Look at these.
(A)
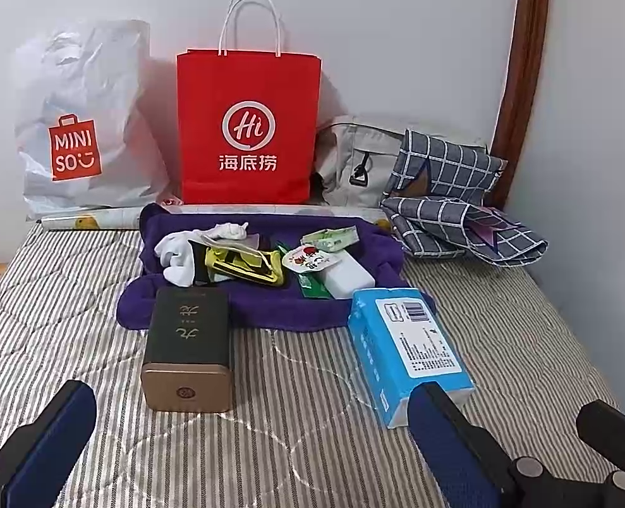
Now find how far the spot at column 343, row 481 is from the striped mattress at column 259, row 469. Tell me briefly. I'd say 7.9 centimetres.
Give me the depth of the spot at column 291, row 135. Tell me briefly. Somewhere near 63.0 centimetres.
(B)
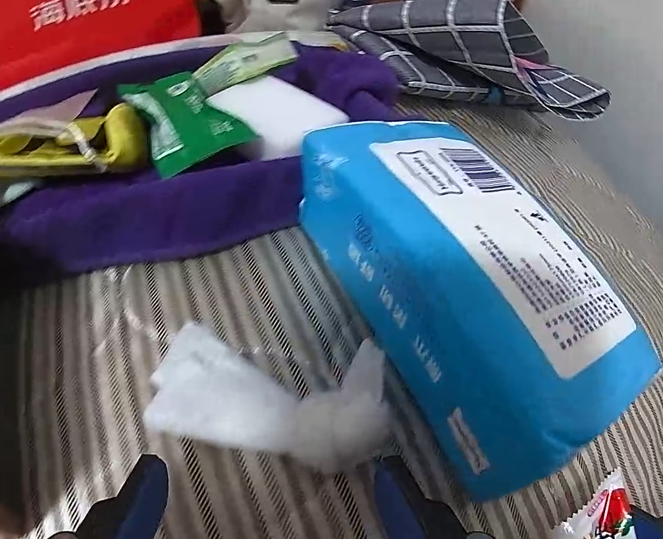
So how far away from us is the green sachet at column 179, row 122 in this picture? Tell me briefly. It's 20.9 centimetres away.
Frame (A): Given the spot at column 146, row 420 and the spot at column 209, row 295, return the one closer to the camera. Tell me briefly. That would be the spot at column 146, row 420.
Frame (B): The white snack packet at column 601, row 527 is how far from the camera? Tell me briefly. It's 11.3 centimetres away.
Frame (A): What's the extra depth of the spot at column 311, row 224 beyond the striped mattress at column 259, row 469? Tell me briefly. 32.0 centimetres farther.
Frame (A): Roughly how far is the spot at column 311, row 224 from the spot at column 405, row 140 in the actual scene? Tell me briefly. They're about 22.5 centimetres apart.
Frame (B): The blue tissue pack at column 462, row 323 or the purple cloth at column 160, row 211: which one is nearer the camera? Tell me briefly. Closer: the blue tissue pack
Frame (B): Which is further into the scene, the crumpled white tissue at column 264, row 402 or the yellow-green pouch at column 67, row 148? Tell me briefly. Probably the yellow-green pouch.
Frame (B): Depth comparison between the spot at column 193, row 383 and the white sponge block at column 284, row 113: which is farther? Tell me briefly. The more distant is the white sponge block at column 284, row 113.
